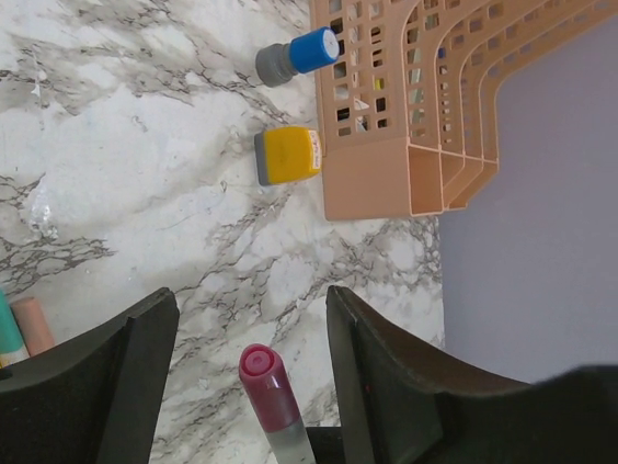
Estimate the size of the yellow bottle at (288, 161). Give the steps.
True span ~ 4.2 cm
Endpoints: (283, 127), (292, 181)
Span in pixels = sqrt((292 - 283)**2 + (181 - 127)**2) = 55 px
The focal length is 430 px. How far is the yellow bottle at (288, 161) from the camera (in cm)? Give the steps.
Distance = focal length * true span / span in pixels = 430 * 4.2 / 55 = 32.8 cm
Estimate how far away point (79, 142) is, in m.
0.242
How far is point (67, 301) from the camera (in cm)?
23.4
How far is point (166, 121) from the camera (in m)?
0.287
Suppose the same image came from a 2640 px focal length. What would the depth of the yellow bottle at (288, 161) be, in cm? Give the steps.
Distance = focal length * true span / span in pixels = 2640 * 4.2 / 55 = 201.6 cm
